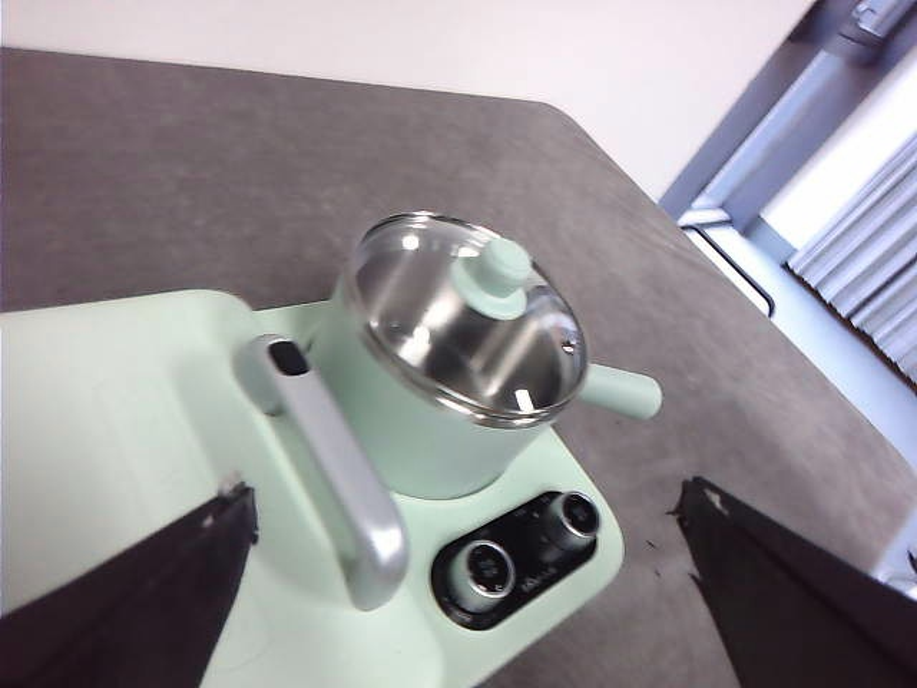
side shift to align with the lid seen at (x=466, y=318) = 0.3 cm left
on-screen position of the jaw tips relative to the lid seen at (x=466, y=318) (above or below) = below
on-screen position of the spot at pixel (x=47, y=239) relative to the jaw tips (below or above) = above
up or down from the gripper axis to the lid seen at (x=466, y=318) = down
